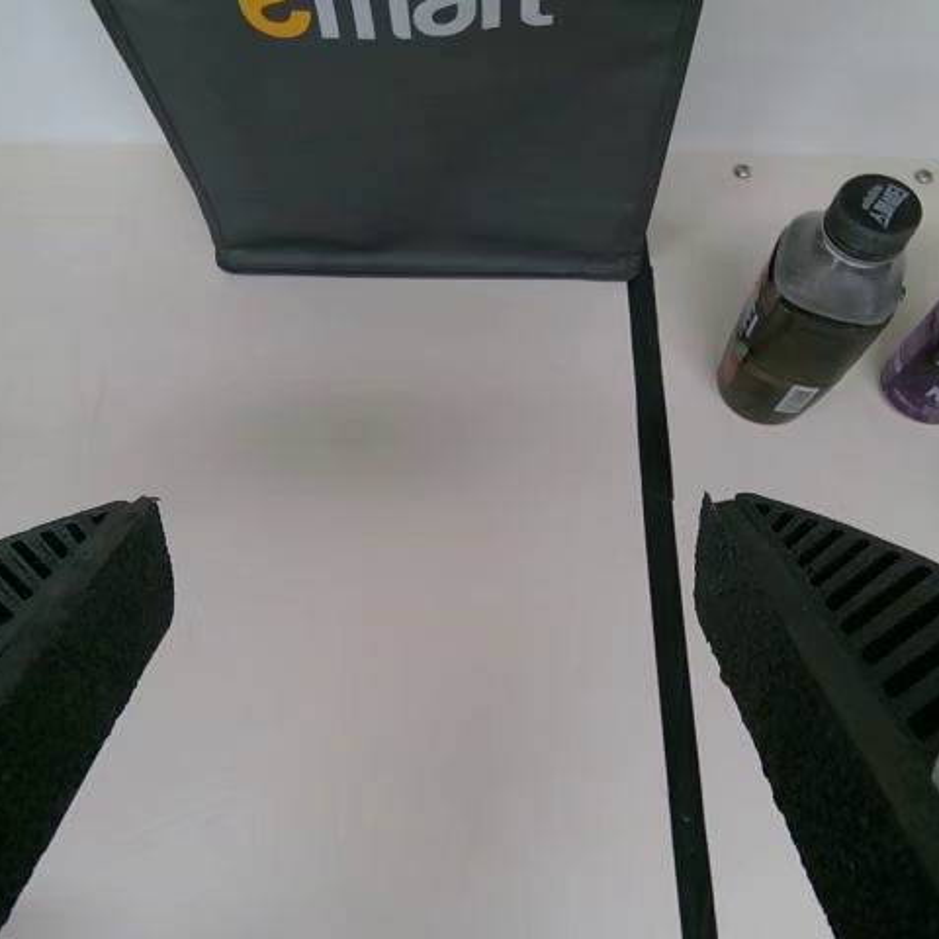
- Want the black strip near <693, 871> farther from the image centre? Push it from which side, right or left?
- left
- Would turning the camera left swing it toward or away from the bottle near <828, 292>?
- away from
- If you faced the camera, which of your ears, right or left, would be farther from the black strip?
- right
